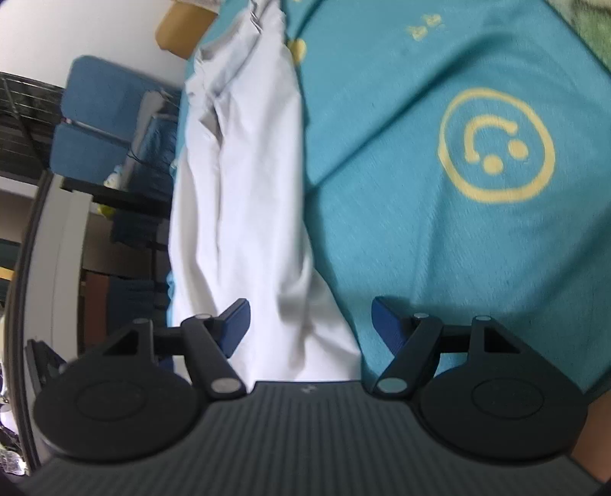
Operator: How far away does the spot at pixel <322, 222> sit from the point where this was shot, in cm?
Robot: 20.4 cm
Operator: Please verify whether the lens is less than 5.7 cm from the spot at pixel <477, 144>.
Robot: No
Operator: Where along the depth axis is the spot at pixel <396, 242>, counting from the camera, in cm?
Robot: 16.0 cm
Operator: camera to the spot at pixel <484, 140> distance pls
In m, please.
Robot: 0.131 m
